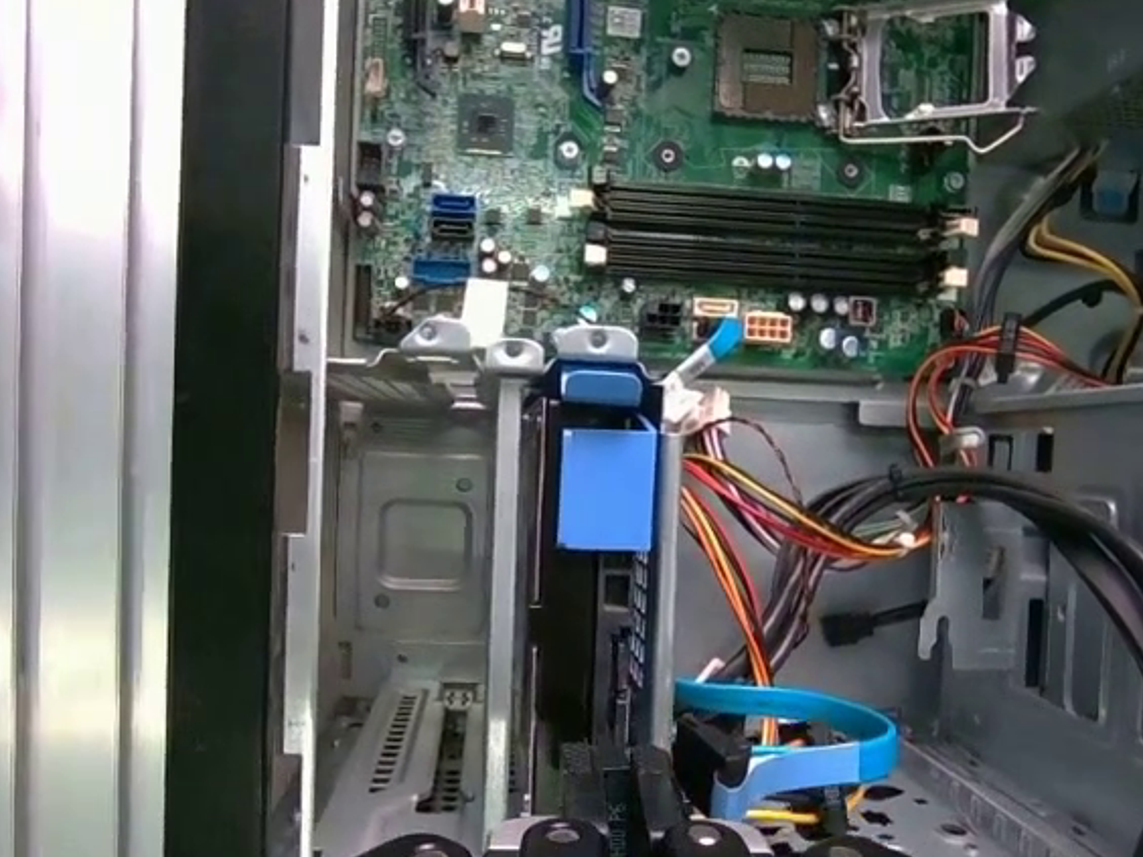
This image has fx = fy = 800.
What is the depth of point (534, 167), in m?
0.31
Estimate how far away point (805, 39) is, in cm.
31.3
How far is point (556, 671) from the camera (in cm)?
17.8
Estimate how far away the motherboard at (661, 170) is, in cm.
31.5
